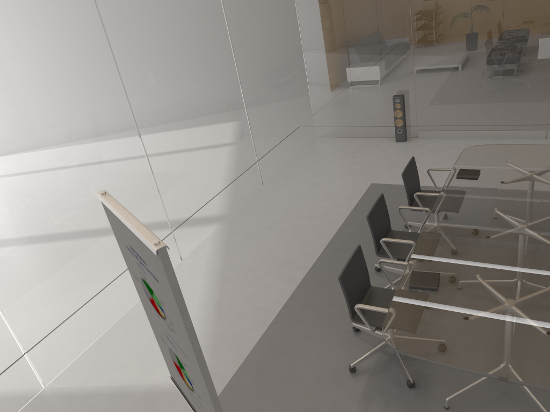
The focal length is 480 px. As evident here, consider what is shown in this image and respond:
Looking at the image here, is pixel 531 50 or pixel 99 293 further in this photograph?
pixel 531 50

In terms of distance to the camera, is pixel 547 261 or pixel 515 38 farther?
pixel 515 38

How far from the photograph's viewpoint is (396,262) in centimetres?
356

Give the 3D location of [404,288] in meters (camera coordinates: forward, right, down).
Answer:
(3.16, 0.86, 0.55)

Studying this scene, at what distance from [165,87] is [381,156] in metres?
3.35

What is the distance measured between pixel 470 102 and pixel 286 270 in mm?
3806

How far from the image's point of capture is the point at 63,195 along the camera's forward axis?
4021mm

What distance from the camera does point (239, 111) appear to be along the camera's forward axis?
6137 millimetres

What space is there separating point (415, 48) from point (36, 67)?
16.2 ft

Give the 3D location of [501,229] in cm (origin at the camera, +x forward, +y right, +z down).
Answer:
(353, 168, 18)

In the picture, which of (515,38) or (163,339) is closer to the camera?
(163,339)

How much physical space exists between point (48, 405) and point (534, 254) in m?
3.84

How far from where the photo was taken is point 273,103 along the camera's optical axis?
22.5ft

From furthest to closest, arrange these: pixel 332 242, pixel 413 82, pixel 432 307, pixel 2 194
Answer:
pixel 413 82 → pixel 332 242 → pixel 2 194 → pixel 432 307

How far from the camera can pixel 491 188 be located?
13.4ft

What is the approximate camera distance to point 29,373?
3876mm

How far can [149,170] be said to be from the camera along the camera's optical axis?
191 inches

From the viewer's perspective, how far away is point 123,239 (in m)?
1.88

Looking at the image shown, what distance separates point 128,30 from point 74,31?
23.5 inches

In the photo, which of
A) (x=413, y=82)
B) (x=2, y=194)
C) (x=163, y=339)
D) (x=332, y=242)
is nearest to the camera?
(x=163, y=339)

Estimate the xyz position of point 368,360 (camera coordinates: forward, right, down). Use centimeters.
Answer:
(360, 71, 117)

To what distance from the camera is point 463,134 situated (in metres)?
6.91

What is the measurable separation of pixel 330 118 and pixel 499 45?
2.69m
